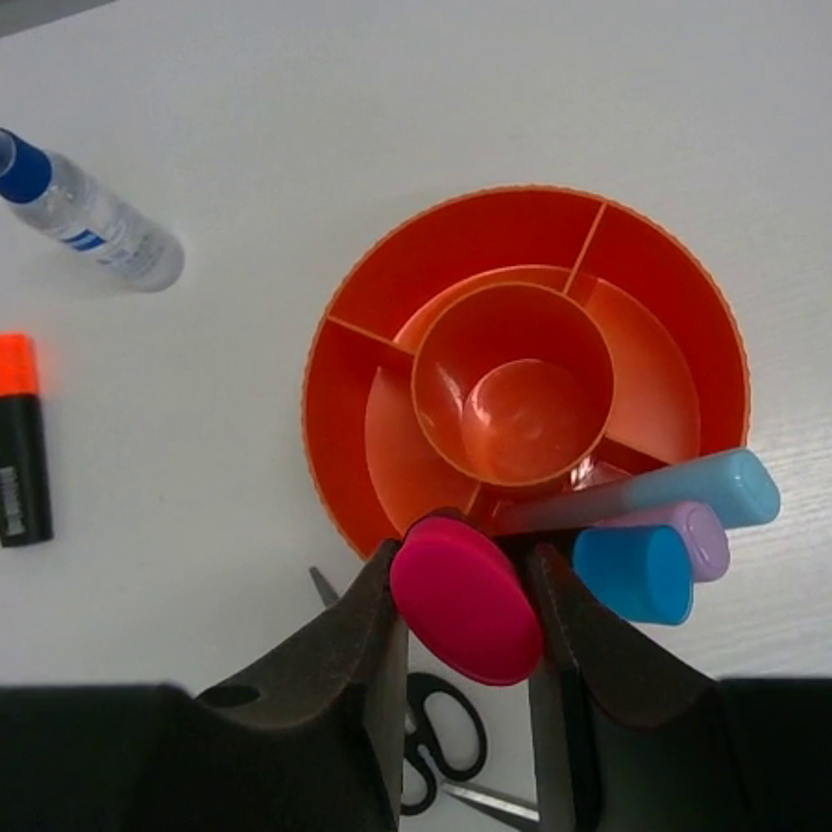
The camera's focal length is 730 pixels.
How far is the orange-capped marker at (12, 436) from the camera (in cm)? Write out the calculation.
Actual size ≈ 10.3 cm
Opposite edges: (2, 336), (24, 544)
Size in pixels = √((24 - 2)² + (544 - 336)²) = 209 px
Distance from the camera = focal length · actual size / size in pixels = 730 · 10.3 / 209 = 36.0 cm
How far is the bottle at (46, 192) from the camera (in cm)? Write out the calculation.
Actual size ≈ 3.1 cm
Opposite edges: (26, 224), (69, 159)
Size in pixels = √((69 - 26)² + (224 - 159)²) = 78 px
Distance from the camera = focal length · actual size / size in pixels = 730 · 3.1 / 78 = 29.0 cm
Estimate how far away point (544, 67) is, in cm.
35.4
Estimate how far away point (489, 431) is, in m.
0.296
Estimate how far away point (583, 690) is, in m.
0.077
